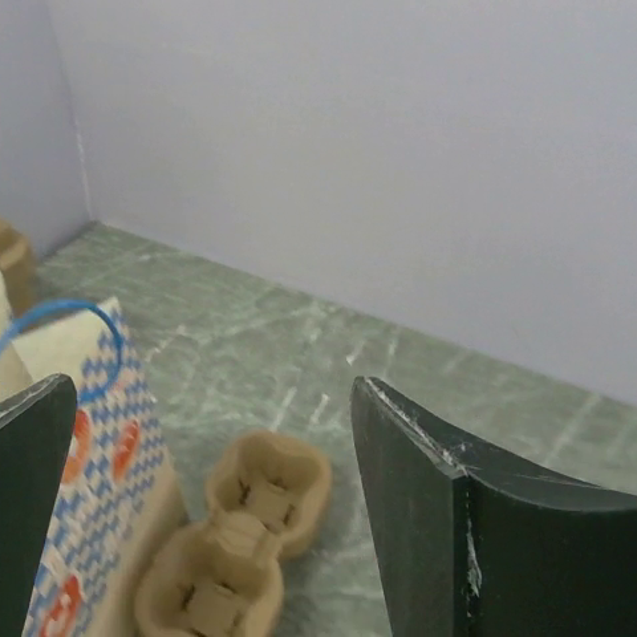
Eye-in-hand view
Check whether the bag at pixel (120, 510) sits less than 60 cm away from the jaw tips. Yes.
